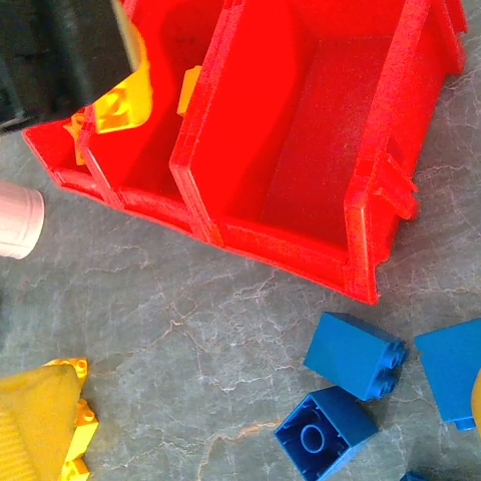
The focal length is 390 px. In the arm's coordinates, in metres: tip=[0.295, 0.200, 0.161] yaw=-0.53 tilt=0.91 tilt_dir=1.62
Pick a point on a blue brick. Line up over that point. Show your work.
Blue brick: at (353, 353)
Spot straight below the gripper: (416, 364)
Offset right in the image ≈ -0.031 m
Offset up in the image ≈ 0.005 m
Image right, in the arm's axes = (cos(yaw), sin(yaw)) = (cos(-0.53), sin(-0.53)) = (0.863, -0.506)
Image up, in the arm's axes = (-sin(yaw), cos(yaw)) = (0.506, 0.863)
Move = offset right * image right + offset up * image up = -0.031 * (0.863, -0.506) + 0.005 * (0.506, 0.863) = (-0.024, 0.020) m
New position = tip + move = (0.295, 0.200) + (-0.024, 0.020) = (0.271, 0.220) m
Length of the move = sqrt((-0.024)^2 + 0.020^2) = 0.031 m
Lined up before the move (within 0.02 m)? 0.031 >= 0.02, so no
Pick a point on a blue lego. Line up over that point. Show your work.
Blue lego: at (328, 428)
Spot straight below the gripper: (416, 364)
Offset right in the image ≈ -0.045 m
Offset up in the image ≈ -0.031 m
Image right, in the arm's axes = (cos(yaw), sin(yaw)) = (cos(-0.53), sin(-0.53)) = (0.863, -0.506)
Image up, in the arm's axes = (-sin(yaw), cos(yaw)) = (0.506, 0.863)
Move = offset right * image right + offset up * image up = -0.045 * (0.863, -0.506) + (-0.031) * (0.506, 0.863) = (-0.055, -0.004) m
New position = tip + move = (0.295, 0.200) + (-0.055, -0.004) = (0.240, 0.196) m
Length of the move = sqrt((-0.055)^2 + (-0.004)^2) = 0.055 m
Lined up before the move (within 0.02 m)? 0.055 >= 0.02, so no
